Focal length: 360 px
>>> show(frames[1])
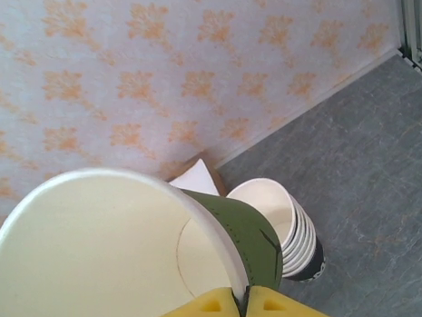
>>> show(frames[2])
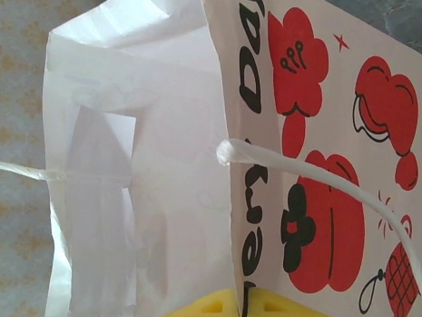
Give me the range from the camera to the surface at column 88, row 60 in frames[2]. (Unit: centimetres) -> approx. 18.4 cm
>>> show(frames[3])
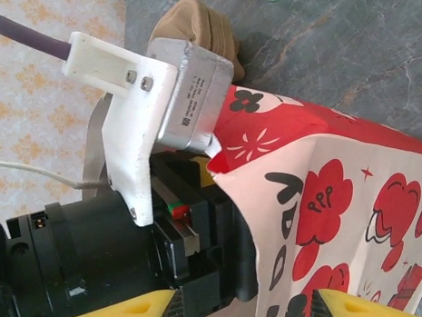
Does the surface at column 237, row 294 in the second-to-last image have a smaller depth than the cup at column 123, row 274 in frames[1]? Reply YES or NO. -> YES
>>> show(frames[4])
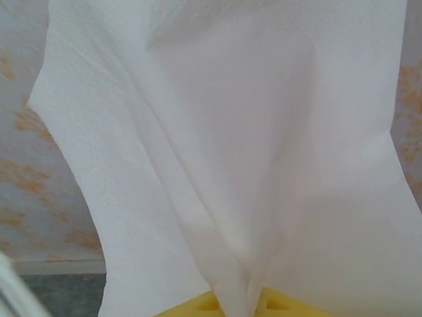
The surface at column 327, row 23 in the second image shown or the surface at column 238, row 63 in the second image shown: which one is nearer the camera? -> the surface at column 238, row 63 in the second image shown
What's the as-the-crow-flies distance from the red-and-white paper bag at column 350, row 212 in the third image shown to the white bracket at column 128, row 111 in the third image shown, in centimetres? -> approx. 11.4 cm
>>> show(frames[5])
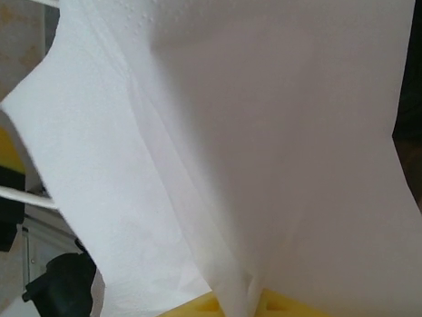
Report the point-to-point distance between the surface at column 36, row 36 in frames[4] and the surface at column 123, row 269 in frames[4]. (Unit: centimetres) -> approx. 17.0 cm
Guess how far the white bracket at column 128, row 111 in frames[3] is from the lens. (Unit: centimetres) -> approx. 15.7 cm
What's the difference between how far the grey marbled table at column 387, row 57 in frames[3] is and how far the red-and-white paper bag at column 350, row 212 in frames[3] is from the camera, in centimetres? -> approx. 16.6 cm
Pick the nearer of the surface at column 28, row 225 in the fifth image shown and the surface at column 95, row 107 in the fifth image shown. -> the surface at column 95, row 107 in the fifth image shown
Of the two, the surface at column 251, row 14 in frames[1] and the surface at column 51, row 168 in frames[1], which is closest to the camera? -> the surface at column 251, row 14 in frames[1]
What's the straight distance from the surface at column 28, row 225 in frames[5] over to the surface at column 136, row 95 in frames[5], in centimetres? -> approx. 72.0 cm
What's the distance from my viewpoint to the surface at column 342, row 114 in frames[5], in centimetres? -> approx. 12.0 cm
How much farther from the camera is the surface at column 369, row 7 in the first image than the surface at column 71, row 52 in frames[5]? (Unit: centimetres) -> 42.1 cm
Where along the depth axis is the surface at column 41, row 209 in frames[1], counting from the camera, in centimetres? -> approx. 11.9 cm
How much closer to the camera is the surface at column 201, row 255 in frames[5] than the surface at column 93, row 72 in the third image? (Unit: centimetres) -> 6.6 cm
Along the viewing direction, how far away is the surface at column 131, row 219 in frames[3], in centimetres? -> approx. 16.0 cm
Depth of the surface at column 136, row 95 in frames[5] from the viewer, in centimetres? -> approx. 11.0 cm
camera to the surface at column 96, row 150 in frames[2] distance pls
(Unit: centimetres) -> approx. 20.7 cm
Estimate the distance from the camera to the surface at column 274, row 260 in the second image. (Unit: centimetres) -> approx. 10.6 cm
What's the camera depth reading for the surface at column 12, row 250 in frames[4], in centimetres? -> approx. 49.2 cm
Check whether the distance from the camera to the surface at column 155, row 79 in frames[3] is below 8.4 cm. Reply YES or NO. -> NO
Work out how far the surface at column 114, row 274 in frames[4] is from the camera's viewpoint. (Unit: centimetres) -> approx. 14.8 cm
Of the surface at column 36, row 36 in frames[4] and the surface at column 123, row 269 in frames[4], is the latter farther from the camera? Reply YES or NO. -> NO
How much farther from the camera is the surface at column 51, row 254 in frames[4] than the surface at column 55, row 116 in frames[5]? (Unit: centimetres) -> 34.6 cm
